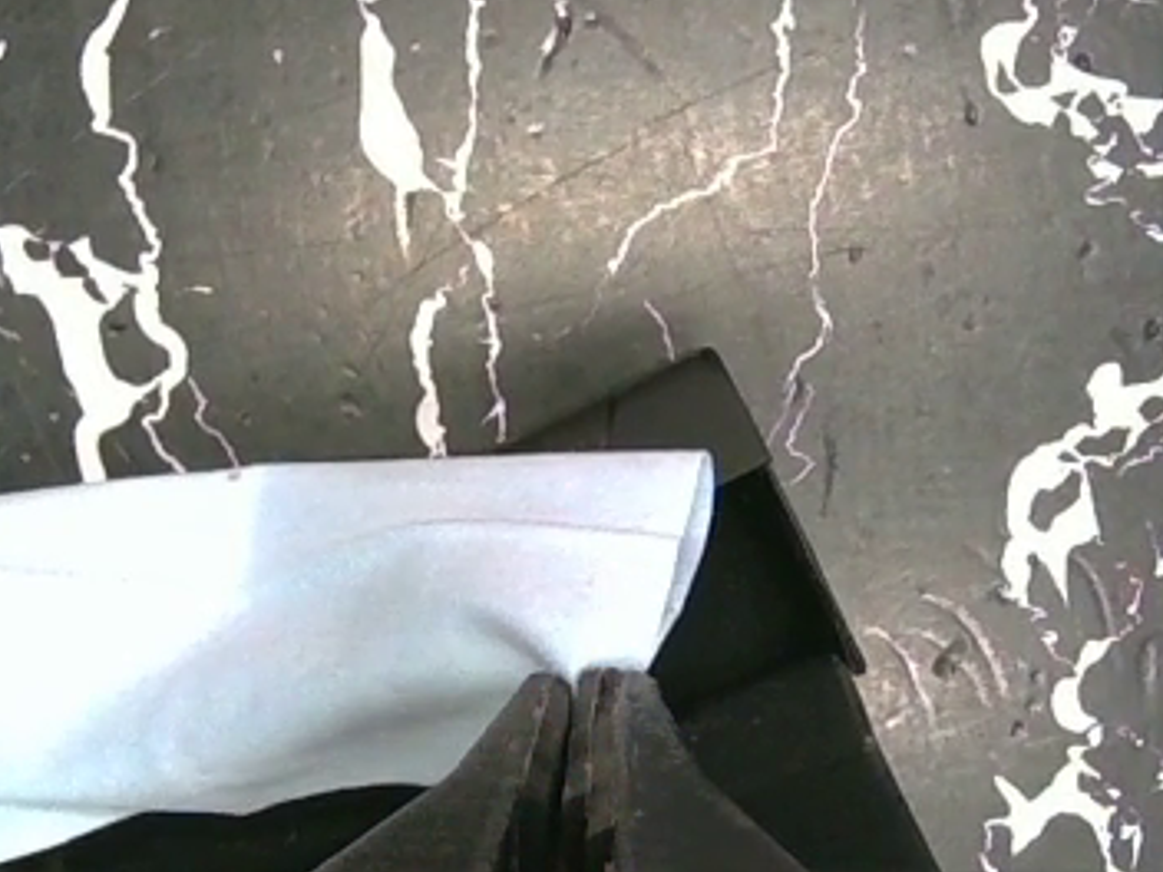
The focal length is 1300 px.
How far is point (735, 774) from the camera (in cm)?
21.7
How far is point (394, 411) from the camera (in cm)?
20.9
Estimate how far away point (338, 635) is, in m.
0.16
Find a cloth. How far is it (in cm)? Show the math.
Position in the image: (8, 675)
Endpoints: (200, 478), (248, 811)
Size in pixels = sqrt((248 - 200)^2 + (811 - 478)^2) = 336 px
True size: about 4.5 cm
Distance = focal length * true size / size in pixels = 1300 * 4.5 / 336 = 17.4 cm
